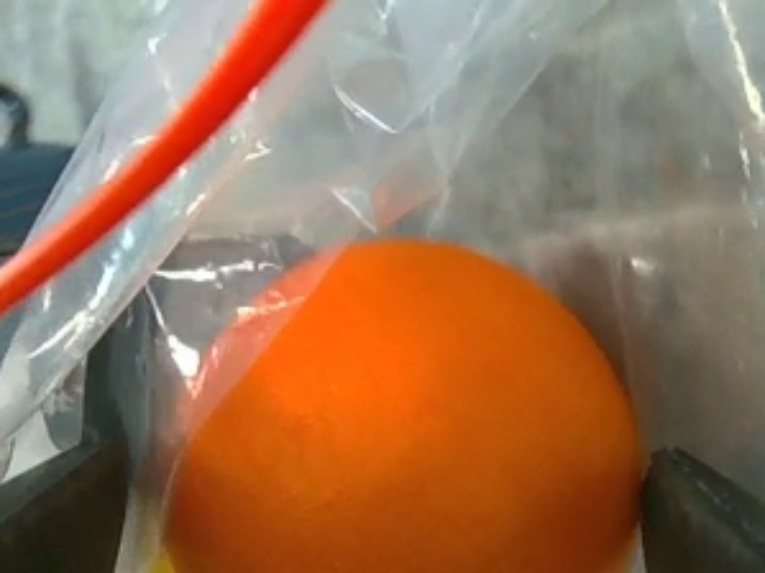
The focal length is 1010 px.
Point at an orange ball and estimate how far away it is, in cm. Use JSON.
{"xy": [405, 500], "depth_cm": 13.1}
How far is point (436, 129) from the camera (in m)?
0.193
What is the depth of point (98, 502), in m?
0.139
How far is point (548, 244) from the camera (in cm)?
17.5
